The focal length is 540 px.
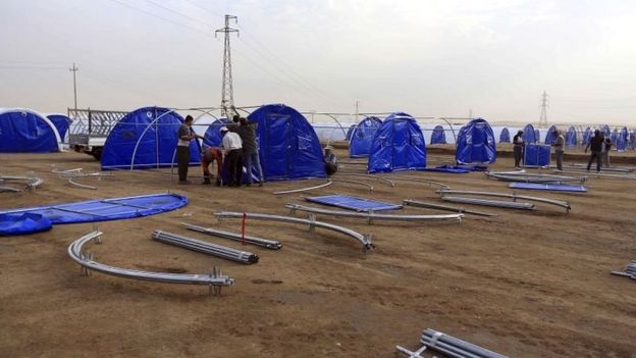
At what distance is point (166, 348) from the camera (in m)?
4.35

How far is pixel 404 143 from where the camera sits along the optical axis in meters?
22.3

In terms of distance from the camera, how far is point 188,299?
5473 mm

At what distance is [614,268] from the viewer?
7094 millimetres

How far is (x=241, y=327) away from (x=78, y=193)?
10.0m

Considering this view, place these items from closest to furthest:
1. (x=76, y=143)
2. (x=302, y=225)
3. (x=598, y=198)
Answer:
(x=302, y=225), (x=598, y=198), (x=76, y=143)

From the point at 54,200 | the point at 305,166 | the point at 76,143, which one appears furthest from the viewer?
the point at 76,143

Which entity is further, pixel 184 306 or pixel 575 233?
pixel 575 233

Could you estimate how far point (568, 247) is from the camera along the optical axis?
8312 millimetres

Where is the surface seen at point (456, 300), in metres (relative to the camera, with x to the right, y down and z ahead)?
(1.44, 1.26, 5.63)

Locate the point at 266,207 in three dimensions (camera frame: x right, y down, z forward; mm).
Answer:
(-1091, 605, 11484)

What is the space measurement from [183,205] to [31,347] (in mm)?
7196

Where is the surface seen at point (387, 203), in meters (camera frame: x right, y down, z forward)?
(1.60, 0.56, 12.40)

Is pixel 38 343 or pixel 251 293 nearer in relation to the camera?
pixel 38 343

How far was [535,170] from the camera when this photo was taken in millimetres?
23438

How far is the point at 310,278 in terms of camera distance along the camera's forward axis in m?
6.29

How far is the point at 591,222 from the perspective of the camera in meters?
10.6

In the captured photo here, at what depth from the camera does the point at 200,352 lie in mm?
4297

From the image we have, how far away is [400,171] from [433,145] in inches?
889

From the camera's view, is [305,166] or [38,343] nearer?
[38,343]

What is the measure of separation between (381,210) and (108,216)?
5.28 m

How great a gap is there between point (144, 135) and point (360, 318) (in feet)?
56.3

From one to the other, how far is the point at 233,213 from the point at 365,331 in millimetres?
5368
